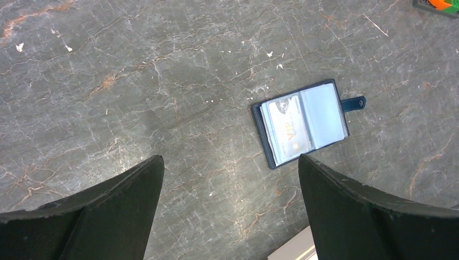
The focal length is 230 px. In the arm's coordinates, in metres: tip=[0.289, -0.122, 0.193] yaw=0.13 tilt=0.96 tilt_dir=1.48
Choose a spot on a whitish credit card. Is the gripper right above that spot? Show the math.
Whitish credit card: at (292, 139)
Where the gripper would land: (192, 149)
Error right in the picture ≈ 0.152 m
Error up in the picture ≈ 0.012 m
Picture right, in the arm's axes = (cos(yaw), sin(yaw)) = (cos(0.13), sin(0.13)) = (0.992, 0.130)
Picture up, in the arm's axes = (-sin(yaw), cos(yaw)) = (-0.130, 0.992)
Move = error right · picture right + error up · picture up = 0.152 · (0.992, 0.130) + 0.012 · (-0.130, 0.992) = (0.149, 0.032) m
New position = tip + move = (0.289, -0.122) + (0.149, 0.032) = (0.438, -0.090) m
Distance to move = √(0.149² + 0.032²) = 0.152 m
Lined up (within 0.02 m)? 0.152 ≥ 0.02, so no
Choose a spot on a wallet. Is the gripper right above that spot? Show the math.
Wallet: at (300, 118)
Where the gripper would land: (192, 149)
Error right in the picture ≈ 0.166 m
Error up in the picture ≈ 0.045 m
Picture right, in the arm's axes = (cos(yaw), sin(yaw)) = (cos(0.13), sin(0.13)) = (0.992, 0.130)
Picture up, in the arm's axes = (-sin(yaw), cos(yaw)) = (-0.130, 0.992)
Move = error right · picture right + error up · picture up = 0.166 · (0.992, 0.130) + 0.045 · (-0.130, 0.992) = (0.159, 0.066) m
New position = tip + move = (0.289, -0.122) + (0.159, 0.066) = (0.448, -0.056) m
Distance to move = √(0.159² + 0.066²) = 0.172 m
Lined up (within 0.02 m)? 0.172 ≥ 0.02, so no
